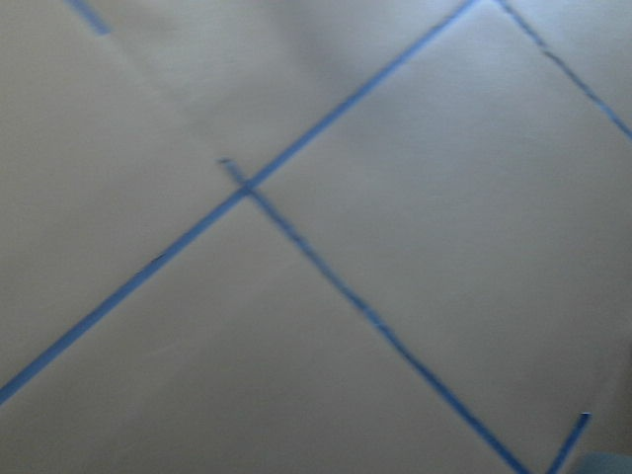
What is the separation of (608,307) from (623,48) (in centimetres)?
33.5

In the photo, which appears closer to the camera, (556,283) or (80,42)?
(80,42)

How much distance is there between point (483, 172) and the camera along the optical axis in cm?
48.4

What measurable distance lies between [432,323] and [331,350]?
10.1 centimetres

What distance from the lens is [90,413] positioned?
358 millimetres

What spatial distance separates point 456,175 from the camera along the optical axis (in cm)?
47.6

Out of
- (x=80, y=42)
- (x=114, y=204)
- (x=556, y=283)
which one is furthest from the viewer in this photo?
(x=556, y=283)

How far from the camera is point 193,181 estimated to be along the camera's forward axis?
0.420 meters

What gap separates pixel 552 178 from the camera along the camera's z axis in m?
0.501

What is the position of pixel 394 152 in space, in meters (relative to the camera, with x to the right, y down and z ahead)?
(0.079, -0.089, 0.468)

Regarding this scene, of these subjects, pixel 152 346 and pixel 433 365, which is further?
pixel 433 365

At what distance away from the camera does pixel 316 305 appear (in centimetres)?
41.5

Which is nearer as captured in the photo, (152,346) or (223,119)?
(152,346)

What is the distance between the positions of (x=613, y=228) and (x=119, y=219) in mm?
507

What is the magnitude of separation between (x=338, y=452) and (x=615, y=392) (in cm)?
28.8

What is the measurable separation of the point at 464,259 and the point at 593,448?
216 mm

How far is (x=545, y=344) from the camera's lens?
1.481 ft

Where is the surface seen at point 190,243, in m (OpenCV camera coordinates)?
(-0.112, 0.003, 0.406)

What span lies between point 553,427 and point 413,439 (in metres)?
0.142

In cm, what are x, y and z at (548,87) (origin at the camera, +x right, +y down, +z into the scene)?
(26.8, -17.6, 53.0)

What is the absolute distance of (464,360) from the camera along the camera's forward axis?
43.0 cm

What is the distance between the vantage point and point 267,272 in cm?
41.3

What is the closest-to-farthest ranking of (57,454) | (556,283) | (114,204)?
1. (57,454)
2. (114,204)
3. (556,283)
